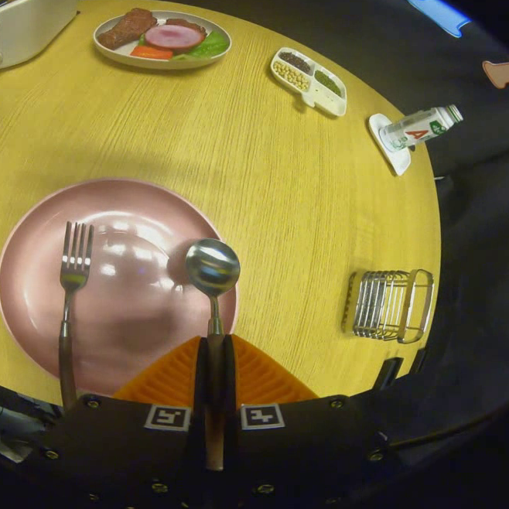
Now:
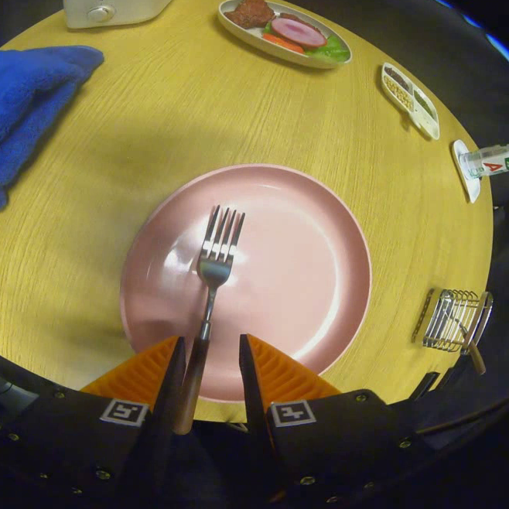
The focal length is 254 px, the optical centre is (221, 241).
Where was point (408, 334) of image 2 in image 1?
[334, 324]
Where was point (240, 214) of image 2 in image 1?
[89, 227]
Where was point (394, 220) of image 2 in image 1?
[281, 206]
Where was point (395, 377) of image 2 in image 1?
[337, 370]
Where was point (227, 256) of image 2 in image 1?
[84, 266]
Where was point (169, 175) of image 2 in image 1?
[34, 200]
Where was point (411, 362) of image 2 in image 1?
[353, 352]
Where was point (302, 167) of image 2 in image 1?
[157, 170]
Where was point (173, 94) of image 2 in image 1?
[41, 126]
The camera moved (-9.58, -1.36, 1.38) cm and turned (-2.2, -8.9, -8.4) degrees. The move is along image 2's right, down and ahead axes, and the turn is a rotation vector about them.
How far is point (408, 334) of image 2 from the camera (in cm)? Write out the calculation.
Match in image 1: (334, 324)
Lens distortion: too large to triangulate
Estimated depth ≈ 27.5 cm
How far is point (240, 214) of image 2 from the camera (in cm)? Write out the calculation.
Match in image 1: (89, 227)
Lens distortion: too large to triangulate
Estimated depth ≈ 20.3 cm
